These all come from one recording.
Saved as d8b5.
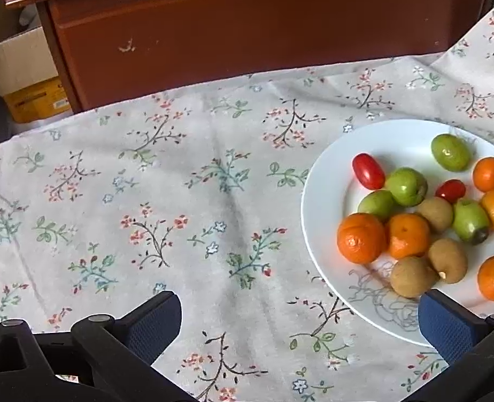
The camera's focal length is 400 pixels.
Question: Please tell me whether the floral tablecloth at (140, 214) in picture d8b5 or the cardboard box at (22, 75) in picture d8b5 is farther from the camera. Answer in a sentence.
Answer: Of the pair the floral tablecloth at (140, 214) in picture d8b5 and the cardboard box at (22, 75) in picture d8b5, the one farther out is the cardboard box.

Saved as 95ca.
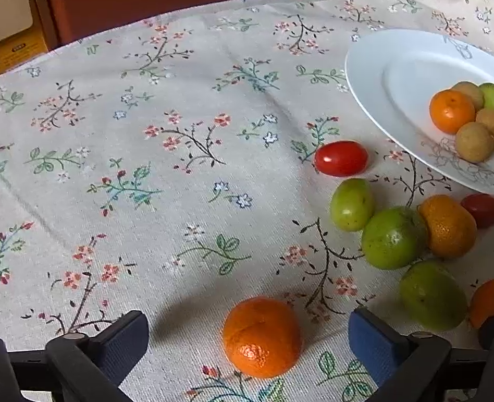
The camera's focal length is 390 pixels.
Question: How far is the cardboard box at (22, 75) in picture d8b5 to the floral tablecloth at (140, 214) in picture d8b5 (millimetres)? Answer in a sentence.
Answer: Taking depth into account, the cardboard box at (22, 75) in picture d8b5 and the floral tablecloth at (140, 214) in picture d8b5 are 306 millimeters apart.

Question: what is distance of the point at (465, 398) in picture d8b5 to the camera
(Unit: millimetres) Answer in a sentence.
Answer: The depth of the point at (465, 398) in picture d8b5 is 58 millimeters.

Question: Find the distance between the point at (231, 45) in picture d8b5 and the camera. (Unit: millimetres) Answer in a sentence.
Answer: The distance between the lens and the point at (231, 45) in picture d8b5 is 353 millimeters.

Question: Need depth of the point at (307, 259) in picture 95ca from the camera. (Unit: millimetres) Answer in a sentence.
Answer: Relative to the camera, the point at (307, 259) in picture 95ca sits at a depth of 188 millimeters.

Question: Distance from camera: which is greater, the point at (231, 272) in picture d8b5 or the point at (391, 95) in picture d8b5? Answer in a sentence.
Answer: Of the pair the point at (231, 272) in picture d8b5 and the point at (391, 95) in picture d8b5, the one farther out is the point at (391, 95) in picture d8b5.

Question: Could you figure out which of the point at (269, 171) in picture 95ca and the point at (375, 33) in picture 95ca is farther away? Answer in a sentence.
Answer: Checking the point at (269, 171) in picture 95ca against the point at (375, 33) in picture 95ca, the farther from the camera turns out to be the point at (375, 33) in picture 95ca.

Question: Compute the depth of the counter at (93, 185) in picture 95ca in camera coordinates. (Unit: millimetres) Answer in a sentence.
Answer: The distance from the camera to the counter at (93, 185) in picture 95ca is 216 millimeters.

